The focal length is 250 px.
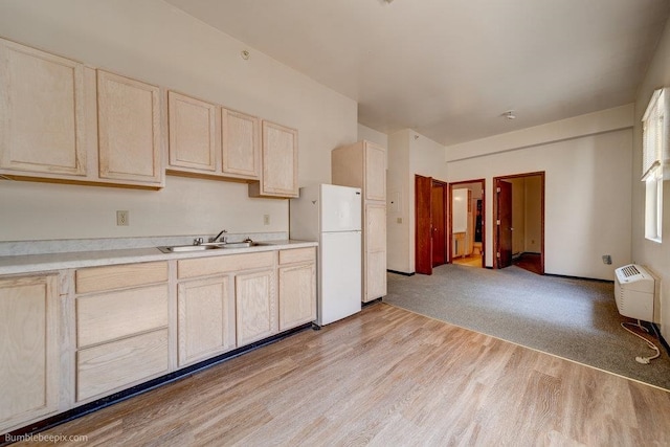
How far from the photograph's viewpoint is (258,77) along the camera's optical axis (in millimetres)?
2736

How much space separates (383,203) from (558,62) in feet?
8.31

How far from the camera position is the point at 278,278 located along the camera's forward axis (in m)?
2.33

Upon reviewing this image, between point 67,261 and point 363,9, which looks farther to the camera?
point 363,9

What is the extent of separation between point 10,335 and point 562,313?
187 inches

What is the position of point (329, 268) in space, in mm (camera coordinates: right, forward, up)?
(-63, 2697, -495)

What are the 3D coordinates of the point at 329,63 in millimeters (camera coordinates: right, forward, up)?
(-68, 2900, 1892)

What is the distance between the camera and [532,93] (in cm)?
352

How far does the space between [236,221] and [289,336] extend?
4.26 ft

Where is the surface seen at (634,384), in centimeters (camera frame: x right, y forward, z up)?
(209, 171, -113)

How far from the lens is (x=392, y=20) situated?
7.41 feet

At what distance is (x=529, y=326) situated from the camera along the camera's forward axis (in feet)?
8.66

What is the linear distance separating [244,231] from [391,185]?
3491 millimetres

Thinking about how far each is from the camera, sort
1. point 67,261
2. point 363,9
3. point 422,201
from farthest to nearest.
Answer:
1. point 422,201
2. point 363,9
3. point 67,261

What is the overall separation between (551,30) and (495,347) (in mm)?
3032

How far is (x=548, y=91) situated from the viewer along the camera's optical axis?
11.3ft

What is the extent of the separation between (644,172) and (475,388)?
331 centimetres

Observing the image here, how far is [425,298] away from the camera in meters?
3.57

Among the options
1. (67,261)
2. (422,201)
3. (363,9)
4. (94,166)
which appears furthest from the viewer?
(422,201)

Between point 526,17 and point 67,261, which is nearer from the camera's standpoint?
point 67,261

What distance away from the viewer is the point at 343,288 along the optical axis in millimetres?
2846

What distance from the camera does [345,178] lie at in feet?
11.0
